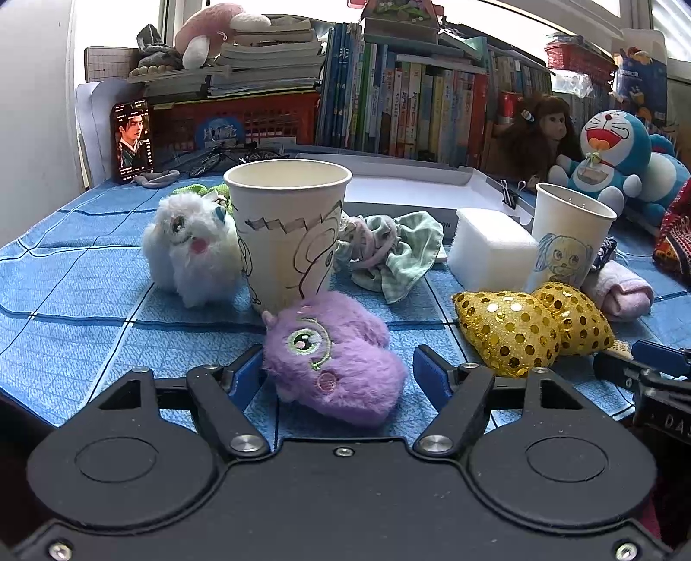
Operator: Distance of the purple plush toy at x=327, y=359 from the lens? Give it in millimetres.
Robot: 132 mm
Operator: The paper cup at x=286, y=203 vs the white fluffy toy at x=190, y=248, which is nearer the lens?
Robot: the paper cup
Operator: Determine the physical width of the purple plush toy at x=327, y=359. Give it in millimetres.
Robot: 66 mm
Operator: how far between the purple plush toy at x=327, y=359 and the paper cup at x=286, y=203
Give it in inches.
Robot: 3.1 in
